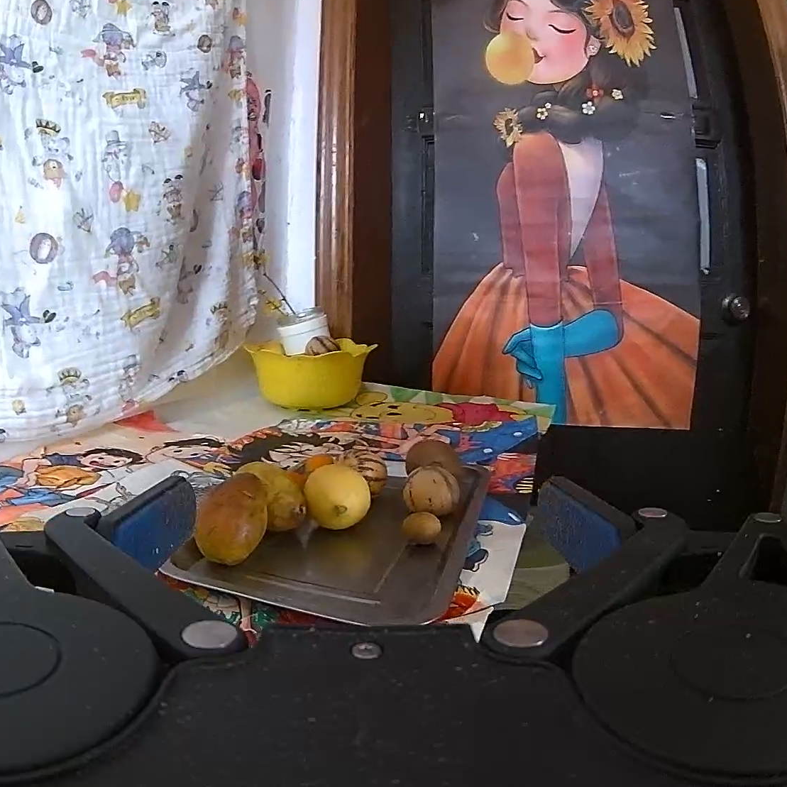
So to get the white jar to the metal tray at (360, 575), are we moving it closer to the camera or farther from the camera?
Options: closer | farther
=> closer
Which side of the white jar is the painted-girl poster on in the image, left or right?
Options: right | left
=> right
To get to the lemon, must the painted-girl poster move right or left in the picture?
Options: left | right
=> left
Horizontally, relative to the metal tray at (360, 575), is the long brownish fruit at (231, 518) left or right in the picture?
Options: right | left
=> left
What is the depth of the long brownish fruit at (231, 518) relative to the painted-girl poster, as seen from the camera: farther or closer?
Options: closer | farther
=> closer
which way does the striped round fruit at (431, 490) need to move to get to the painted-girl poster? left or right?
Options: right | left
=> right
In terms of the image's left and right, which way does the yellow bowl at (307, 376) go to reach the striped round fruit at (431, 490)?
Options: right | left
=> right
